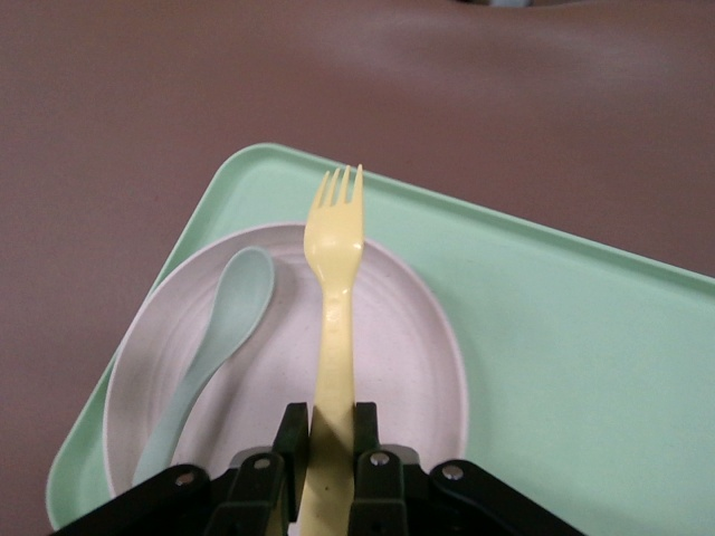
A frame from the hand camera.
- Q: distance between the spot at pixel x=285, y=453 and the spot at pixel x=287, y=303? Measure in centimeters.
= 12.2
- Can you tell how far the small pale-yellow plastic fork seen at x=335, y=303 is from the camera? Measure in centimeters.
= 17.7
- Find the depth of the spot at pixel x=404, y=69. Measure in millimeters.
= 305
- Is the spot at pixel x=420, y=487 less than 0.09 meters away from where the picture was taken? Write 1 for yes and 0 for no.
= 0
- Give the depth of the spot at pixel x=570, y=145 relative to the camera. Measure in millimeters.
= 265
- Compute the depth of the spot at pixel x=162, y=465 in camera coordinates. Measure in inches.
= 7.9
